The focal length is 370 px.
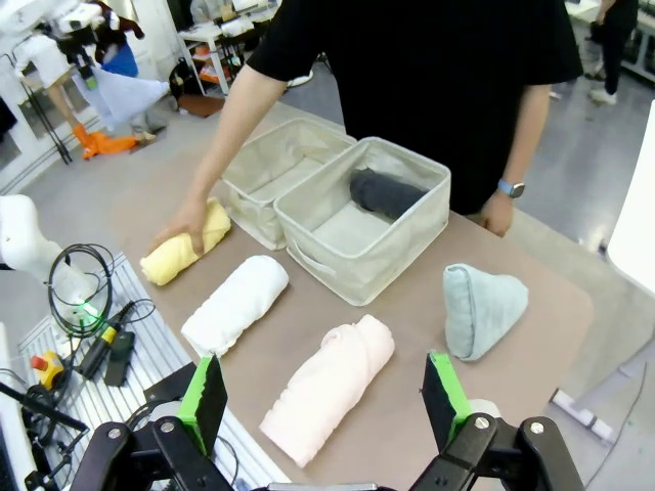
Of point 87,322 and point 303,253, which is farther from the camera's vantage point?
point 87,322

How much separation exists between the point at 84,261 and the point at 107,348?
1.69 m

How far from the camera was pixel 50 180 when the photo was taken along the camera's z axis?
3057 millimetres

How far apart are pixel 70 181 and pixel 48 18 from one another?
3091 millimetres

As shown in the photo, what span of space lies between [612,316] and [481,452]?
1.93 metres

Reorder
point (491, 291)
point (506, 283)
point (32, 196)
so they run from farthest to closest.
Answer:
1. point (32, 196)
2. point (506, 283)
3. point (491, 291)

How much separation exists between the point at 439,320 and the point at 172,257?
541mm

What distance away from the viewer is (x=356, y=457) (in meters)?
0.49

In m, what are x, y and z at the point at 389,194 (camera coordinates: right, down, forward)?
(0.123, -0.118, 0.734)

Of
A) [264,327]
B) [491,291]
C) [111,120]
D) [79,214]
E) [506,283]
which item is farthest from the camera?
[79,214]

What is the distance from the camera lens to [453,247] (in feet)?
2.34

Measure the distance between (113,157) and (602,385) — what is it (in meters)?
3.84

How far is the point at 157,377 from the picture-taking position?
2.553ft

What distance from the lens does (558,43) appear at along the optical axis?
1.586 ft

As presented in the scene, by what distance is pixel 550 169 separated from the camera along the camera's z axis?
211.9 cm

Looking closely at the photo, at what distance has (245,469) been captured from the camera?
2.053 feet

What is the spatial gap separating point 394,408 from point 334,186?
1.493 ft

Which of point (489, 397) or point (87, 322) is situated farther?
point (87, 322)

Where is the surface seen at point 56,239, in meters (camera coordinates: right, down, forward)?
(-2.143, -0.109, 2.394)

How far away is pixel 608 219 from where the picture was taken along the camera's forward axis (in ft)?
5.90

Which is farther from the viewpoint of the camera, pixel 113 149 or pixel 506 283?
pixel 113 149

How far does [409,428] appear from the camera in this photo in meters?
0.51

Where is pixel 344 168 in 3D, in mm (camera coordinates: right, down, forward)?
(34, -179, 765)
